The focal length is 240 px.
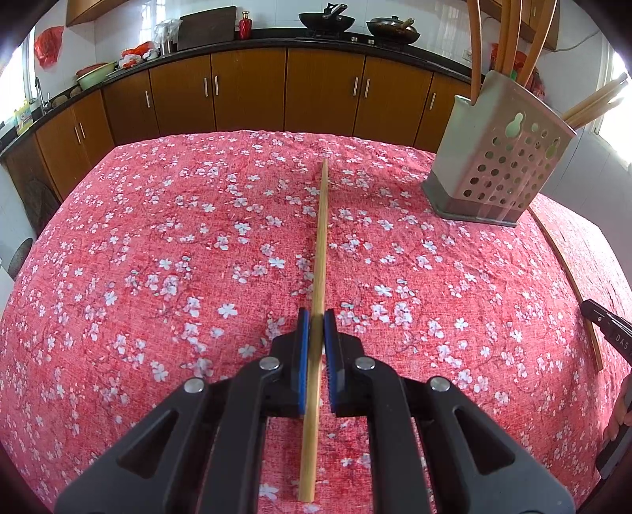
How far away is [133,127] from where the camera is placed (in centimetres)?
99.4

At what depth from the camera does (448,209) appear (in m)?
0.198

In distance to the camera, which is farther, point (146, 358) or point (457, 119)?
point (457, 119)

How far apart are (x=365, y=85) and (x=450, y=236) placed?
1.170 meters

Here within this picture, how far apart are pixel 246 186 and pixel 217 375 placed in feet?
0.516

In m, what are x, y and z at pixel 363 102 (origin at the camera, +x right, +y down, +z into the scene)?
(0.249, -0.806, 1.057)

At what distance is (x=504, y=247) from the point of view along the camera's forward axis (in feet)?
0.620

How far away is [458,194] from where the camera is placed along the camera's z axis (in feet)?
0.599

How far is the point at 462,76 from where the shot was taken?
34.12 inches

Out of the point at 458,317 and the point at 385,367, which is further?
the point at 458,317

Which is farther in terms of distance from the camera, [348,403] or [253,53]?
[253,53]

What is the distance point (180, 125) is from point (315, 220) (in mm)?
1366

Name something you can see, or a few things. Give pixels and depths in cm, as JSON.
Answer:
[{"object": "red floral tablecloth", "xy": [158, 257], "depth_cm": 14.6}, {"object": "perforated beige utensil holder", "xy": [502, 158], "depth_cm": 14.7}, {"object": "bamboo chopstick", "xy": [321, 253], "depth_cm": 15.3}]

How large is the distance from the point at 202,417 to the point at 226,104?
1.351m

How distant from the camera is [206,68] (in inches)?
32.90

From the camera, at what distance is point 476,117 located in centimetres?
13.1

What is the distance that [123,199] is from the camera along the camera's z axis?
183mm

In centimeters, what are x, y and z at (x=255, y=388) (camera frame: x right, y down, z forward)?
(-1.8, 4.0, 6.5)
